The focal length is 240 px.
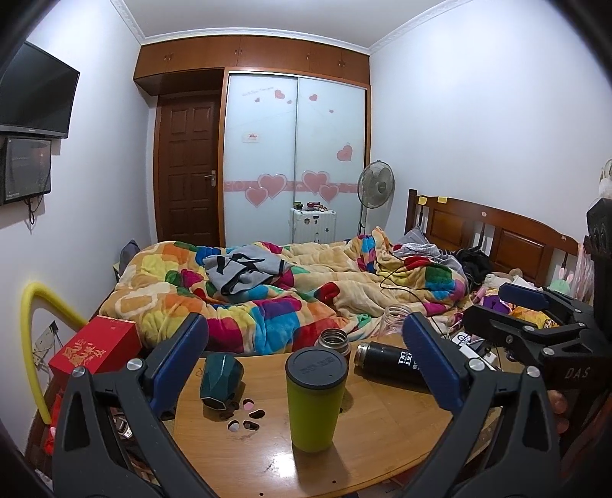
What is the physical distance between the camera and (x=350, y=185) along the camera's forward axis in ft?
8.126

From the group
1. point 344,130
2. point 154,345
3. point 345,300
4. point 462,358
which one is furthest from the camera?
point 344,130

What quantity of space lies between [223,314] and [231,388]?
35.1 centimetres

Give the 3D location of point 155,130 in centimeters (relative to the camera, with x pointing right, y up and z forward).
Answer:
(-186.8, 145.1, 220.2)

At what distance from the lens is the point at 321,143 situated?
89.26 inches

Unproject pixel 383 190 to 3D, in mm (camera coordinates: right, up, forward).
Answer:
(690, 505, 1987)

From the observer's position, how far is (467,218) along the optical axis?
49.55 inches

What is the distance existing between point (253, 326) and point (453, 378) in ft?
2.114

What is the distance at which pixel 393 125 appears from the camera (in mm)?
1945

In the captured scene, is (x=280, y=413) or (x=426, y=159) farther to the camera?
(x=426, y=159)

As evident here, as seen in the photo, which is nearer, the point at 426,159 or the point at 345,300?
the point at 345,300

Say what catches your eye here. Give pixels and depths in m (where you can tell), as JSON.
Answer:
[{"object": "colourful quilt", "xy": [306, 284], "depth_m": 0.953}, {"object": "yellow foam tube", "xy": [26, 332]}, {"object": "lime-green tumbler", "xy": [316, 398], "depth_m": 0.198}, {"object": "round wooden table", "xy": [383, 429], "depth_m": 0.285}, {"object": "dark teal faceted cup", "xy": [221, 379], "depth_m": 0.326}, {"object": "red box", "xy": [96, 345]}]

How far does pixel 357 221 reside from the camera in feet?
8.510

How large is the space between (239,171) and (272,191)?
393 millimetres

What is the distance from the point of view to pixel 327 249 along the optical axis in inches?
52.29

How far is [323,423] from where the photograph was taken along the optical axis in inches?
8.54

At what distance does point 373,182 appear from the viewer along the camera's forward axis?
1.935 m

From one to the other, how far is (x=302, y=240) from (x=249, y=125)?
124.5 cm
